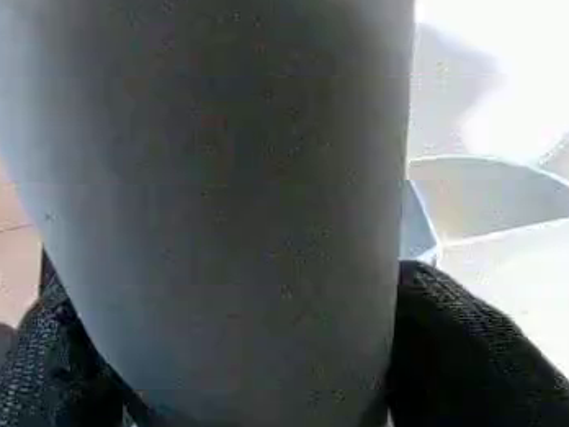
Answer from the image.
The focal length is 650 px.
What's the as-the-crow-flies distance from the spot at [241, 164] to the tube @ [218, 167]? about 0.2 cm
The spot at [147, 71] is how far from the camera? about 5.1 cm
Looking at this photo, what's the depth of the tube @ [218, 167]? about 5.7 cm
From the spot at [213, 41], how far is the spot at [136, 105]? about 0.8 cm
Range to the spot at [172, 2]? about 4.8 cm
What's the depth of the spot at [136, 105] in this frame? about 5.3 cm
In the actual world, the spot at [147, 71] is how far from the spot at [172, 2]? about 0.6 cm
